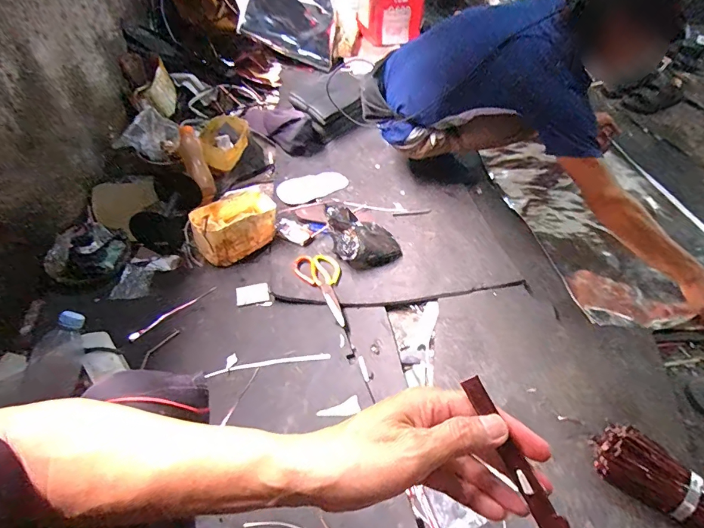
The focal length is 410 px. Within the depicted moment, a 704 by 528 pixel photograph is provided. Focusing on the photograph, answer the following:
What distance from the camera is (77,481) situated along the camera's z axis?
0.880 feet

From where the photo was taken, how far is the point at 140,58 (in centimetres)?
144.4

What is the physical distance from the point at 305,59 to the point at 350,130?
1.828ft

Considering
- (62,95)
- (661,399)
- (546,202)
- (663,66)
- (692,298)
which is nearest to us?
(661,399)

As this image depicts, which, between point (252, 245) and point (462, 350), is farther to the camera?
point (252, 245)

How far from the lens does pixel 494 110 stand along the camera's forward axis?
3.496ft

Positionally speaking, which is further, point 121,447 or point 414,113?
point 414,113

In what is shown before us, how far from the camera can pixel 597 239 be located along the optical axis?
42.44 inches

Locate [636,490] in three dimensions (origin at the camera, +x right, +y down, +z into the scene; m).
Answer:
(0.436, 0.347, 0.626)

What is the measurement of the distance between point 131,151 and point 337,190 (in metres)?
0.597

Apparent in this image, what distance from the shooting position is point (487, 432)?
25.3 centimetres

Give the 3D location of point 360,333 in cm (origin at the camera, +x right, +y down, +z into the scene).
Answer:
(1.7, 14.7, 86.3)

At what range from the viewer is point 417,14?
6.023ft

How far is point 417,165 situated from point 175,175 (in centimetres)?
75.1

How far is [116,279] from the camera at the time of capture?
0.924 metres

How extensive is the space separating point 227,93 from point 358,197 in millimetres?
639

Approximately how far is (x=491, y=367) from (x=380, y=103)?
73.9 centimetres

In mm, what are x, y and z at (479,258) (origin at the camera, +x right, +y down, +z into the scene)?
(320, -14, 1025)

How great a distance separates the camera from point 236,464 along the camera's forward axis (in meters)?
0.255

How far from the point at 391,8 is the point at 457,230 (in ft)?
3.960

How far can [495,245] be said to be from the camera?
1.064 meters

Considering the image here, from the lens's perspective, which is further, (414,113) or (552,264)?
(414,113)

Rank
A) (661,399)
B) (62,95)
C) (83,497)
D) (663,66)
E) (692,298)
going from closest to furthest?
1. (83,497)
2. (661,399)
3. (692,298)
4. (62,95)
5. (663,66)
